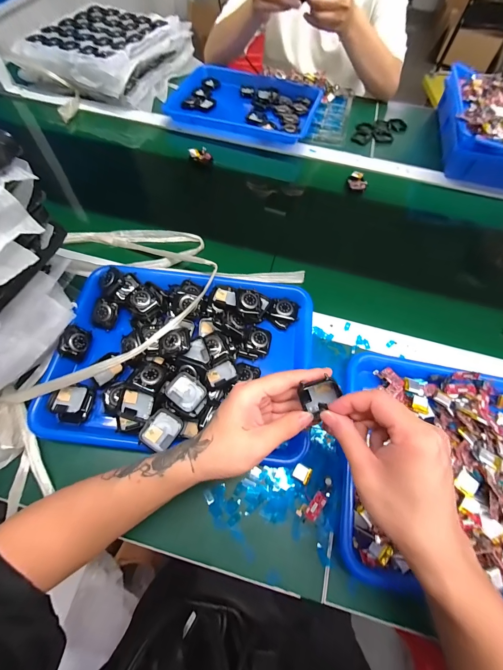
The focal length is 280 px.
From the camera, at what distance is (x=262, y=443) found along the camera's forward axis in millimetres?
242

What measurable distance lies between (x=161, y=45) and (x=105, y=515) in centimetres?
96.9

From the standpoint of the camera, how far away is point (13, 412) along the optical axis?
13.03 inches

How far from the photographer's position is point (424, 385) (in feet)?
1.23

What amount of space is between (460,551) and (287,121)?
2.495ft

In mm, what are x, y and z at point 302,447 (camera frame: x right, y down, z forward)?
(60, 132, 327)

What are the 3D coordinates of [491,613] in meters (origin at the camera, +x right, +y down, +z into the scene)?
(0.166, 0.192, 0.193)

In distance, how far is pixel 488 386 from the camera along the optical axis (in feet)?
1.21

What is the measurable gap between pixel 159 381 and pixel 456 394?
0.39 metres

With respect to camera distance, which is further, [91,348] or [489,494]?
[91,348]

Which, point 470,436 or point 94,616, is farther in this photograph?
point 94,616

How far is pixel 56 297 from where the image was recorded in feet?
1.14

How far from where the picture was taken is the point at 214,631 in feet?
1.08

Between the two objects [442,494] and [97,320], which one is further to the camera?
[97,320]

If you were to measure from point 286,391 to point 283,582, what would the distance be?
21.0 cm

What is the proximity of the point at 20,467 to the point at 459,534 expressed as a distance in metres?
0.43

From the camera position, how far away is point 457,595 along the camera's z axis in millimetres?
187

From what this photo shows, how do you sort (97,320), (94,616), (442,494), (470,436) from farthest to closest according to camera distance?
(94,616) → (97,320) → (470,436) → (442,494)

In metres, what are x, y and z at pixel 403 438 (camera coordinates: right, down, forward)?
(0.108, 0.073, 0.198)

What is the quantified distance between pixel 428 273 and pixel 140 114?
115.0cm

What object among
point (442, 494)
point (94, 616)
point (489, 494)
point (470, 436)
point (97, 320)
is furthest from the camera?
point (94, 616)

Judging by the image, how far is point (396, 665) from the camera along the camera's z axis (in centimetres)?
81.3

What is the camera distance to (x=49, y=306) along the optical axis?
13.46 inches
